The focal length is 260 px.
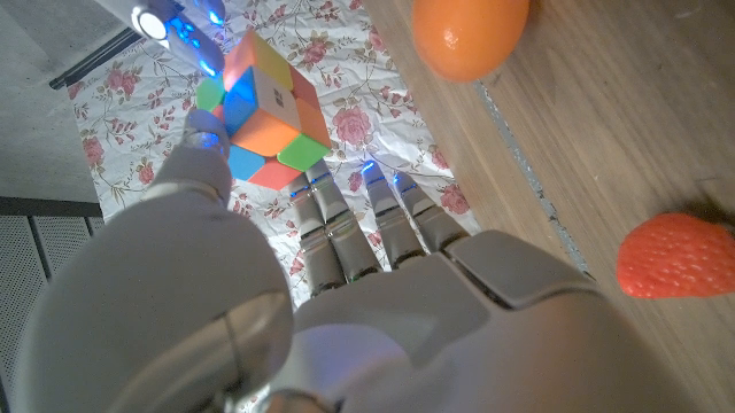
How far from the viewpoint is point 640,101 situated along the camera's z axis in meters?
0.136

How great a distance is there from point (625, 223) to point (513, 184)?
12.9 cm

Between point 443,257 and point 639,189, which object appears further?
point 639,189

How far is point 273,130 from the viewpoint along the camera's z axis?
120mm

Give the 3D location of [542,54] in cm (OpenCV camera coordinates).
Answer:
(12.8, -10.3, 18.1)

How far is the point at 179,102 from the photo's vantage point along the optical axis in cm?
66.4

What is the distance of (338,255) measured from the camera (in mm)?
129

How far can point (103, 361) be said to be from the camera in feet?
0.121

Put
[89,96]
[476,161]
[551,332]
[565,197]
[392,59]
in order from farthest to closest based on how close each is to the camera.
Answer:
[89,96]
[392,59]
[476,161]
[565,197]
[551,332]

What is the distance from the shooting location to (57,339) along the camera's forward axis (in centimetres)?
3.8

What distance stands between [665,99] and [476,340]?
0.162 metres

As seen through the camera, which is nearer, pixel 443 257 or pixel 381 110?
pixel 443 257

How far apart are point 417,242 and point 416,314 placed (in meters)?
0.056

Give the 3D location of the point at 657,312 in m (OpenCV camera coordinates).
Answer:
(0.219, 0.068, 0.191)

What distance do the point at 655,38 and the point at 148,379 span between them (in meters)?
0.207

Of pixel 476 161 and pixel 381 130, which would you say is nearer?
pixel 476 161

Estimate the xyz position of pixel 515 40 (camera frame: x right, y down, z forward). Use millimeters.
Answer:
(100, -103, 168)

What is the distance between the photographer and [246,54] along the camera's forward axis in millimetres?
124

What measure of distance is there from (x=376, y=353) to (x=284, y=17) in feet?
2.508

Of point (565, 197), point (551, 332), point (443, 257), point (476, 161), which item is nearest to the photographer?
point (551, 332)

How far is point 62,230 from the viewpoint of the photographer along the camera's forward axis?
1188 mm

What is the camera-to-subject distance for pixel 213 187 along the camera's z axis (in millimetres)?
83

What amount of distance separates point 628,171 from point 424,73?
32.2cm
